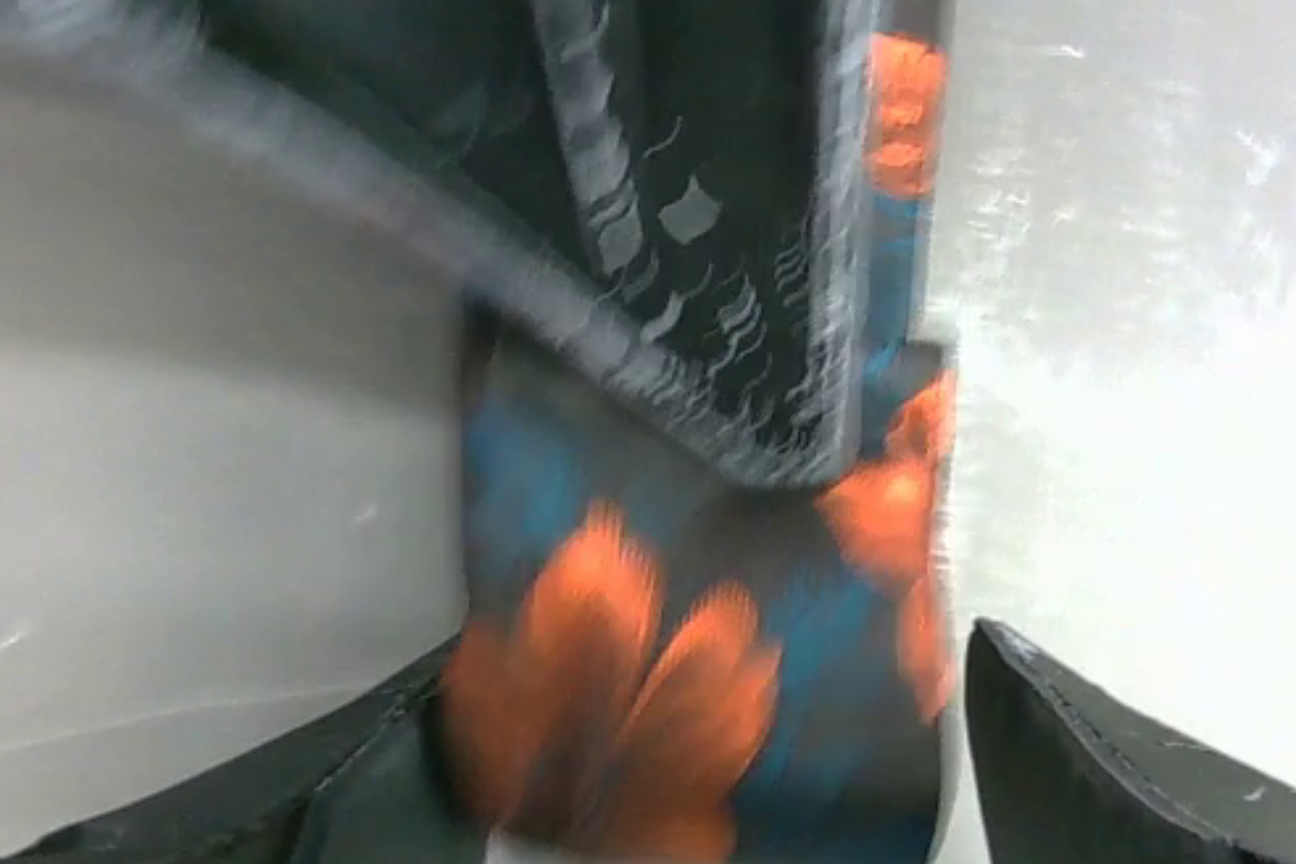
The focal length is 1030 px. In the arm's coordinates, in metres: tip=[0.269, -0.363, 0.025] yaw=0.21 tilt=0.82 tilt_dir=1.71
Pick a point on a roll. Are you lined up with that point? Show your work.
Roll: pixel (665, 688)
Where the gripper would land if lowered straight down: (733, 650)
Error right in the image: about -0.010 m
Error up in the image: about 0.002 m
Image right, in the arm's axes = (cos(yaw), sin(yaw)) = (cos(0.21), sin(0.21)) = (0.978, 0.208)
Image up, in the arm's axes = (-sin(yaw), cos(yaw)) = (-0.208, 0.978)
Move = error right * image right + error up * image up = -0.010 * (0.978, 0.208) + 0.002 * (-0.208, 0.978) = (-0.010, 0.000) m
New position = tip + move = (0.269, -0.363) + (-0.010, 0.000) = (0.259, -0.363) m
Length of the move = sqrt((-0.010)^2 + 0.000^2) = 0.010 m
Lined up (within 0.02 m)? 0.010 < 0.02, so yes
